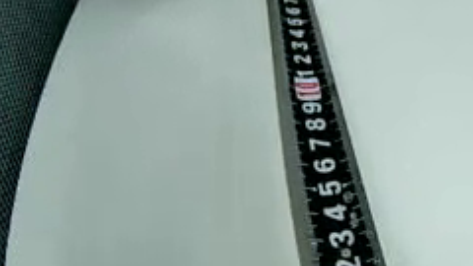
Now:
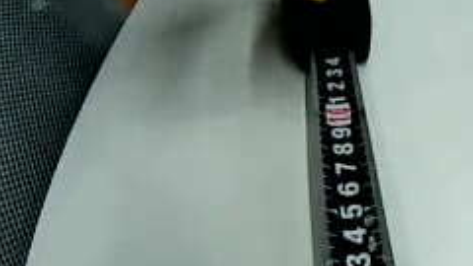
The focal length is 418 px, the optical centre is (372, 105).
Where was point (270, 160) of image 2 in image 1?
[238, 12]
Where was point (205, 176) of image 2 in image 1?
[188, 28]
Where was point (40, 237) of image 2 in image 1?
[48, 100]
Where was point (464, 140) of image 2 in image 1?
out of view
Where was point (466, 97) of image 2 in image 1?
out of view
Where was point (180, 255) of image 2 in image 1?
[171, 76]
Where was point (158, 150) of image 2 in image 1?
[148, 21]
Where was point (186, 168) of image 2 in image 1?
[172, 26]
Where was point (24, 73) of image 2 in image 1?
out of view
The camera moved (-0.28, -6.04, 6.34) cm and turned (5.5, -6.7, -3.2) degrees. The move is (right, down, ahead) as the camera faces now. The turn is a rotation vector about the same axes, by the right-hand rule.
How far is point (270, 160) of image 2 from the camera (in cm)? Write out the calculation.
In image 1: (238, 12)
Lens distortion: too large to triangulate
Depth by eye ≈ 18.3 cm
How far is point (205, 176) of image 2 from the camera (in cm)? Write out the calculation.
In image 1: (188, 28)
Lens distortion: too large to triangulate
Depth by eye ≈ 17.8 cm
